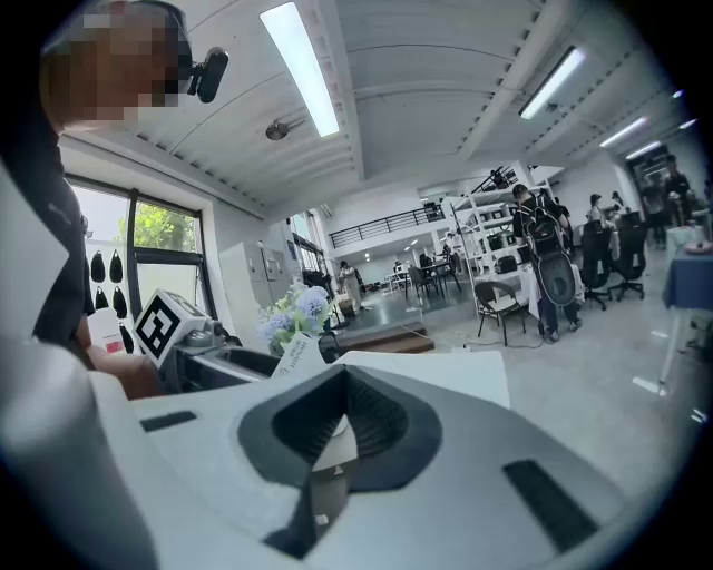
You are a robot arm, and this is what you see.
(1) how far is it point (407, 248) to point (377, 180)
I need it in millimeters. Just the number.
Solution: 2296
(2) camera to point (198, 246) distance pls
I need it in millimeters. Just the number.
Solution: 1684
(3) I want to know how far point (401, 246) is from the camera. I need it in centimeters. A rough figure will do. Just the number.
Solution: 441
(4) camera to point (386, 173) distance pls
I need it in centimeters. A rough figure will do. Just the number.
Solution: 249
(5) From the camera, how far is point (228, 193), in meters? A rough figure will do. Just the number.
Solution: 1.88
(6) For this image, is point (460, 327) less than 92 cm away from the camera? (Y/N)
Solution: N.
